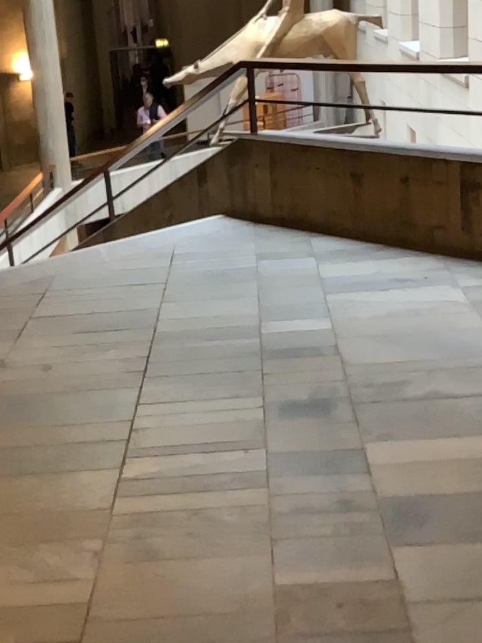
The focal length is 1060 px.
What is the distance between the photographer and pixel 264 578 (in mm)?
2672

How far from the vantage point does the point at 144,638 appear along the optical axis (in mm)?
2465

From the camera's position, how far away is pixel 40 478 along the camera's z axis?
3.22 meters

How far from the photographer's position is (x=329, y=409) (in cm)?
359

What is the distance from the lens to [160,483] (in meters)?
3.16

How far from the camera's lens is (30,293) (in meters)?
4.95

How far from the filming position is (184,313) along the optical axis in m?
4.55

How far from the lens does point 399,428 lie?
341 cm

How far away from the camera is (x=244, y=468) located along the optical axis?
3.22 metres
